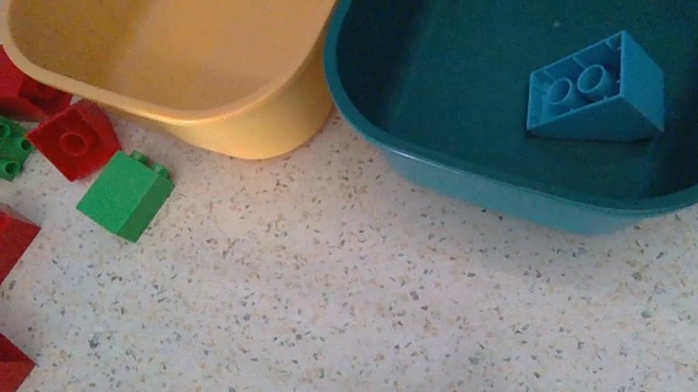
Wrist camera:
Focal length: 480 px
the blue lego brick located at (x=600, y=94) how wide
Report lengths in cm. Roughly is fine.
6
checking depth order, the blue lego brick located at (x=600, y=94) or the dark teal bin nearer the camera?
blue lego brick
